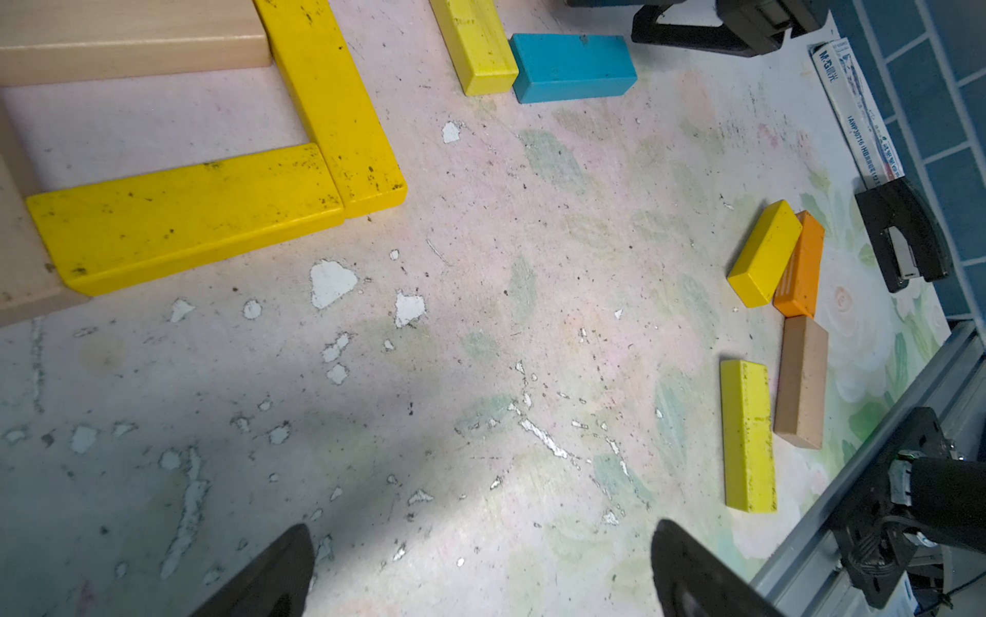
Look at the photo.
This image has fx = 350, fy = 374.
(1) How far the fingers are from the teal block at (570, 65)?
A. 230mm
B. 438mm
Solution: A
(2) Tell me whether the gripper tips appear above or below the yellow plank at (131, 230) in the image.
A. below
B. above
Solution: A
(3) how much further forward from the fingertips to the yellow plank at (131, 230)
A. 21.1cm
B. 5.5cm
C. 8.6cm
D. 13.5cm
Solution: B
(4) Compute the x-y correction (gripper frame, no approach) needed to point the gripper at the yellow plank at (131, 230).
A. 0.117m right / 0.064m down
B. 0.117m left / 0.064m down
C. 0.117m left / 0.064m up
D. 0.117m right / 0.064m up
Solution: C
